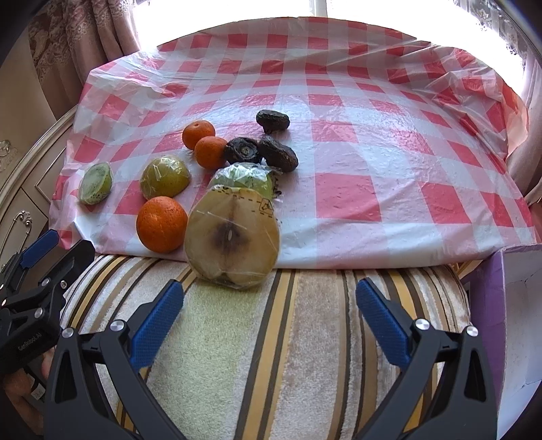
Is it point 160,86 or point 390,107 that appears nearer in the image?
point 390,107

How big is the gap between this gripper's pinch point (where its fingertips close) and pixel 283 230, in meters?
0.045

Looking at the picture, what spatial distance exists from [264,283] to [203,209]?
2.46 inches

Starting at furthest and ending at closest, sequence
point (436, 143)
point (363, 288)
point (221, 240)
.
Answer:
point (436, 143), point (221, 240), point (363, 288)

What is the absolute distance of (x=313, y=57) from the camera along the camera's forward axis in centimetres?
41.2

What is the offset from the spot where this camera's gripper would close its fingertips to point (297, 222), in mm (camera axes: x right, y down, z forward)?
(20, -37, 35)

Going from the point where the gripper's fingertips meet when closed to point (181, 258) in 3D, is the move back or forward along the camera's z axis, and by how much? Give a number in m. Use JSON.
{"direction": "forward", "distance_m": 0.023}

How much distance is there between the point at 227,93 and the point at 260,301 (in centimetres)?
40.0

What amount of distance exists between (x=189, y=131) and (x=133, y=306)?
0.196 m

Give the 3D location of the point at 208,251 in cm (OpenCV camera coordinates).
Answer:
(-3.8, 1.8, 12.6)

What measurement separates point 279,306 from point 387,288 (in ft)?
0.250

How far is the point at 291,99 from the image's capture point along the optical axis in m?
0.308

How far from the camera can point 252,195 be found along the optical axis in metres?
0.123

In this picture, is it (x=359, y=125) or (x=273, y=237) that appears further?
(x=359, y=125)

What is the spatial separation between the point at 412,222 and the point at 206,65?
23.09 inches

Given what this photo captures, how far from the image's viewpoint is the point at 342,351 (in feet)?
0.299

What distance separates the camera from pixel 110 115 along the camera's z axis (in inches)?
11.79

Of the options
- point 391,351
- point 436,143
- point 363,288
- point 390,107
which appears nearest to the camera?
point 391,351

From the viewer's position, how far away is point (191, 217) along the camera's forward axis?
0.129 m

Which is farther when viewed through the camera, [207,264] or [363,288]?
[207,264]

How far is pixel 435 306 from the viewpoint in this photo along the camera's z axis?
0.106m

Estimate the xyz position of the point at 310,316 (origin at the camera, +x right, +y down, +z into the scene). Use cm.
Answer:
(2.3, 5.5, 11.1)

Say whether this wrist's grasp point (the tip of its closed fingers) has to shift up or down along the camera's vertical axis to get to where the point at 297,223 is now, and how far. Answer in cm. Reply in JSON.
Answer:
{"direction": "up", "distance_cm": 3.6}

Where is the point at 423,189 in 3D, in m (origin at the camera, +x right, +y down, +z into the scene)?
(0.157, -0.034, 0.170)

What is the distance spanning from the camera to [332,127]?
0.797 ft

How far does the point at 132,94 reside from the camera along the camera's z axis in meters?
0.329

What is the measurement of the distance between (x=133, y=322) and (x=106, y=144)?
1.361 ft
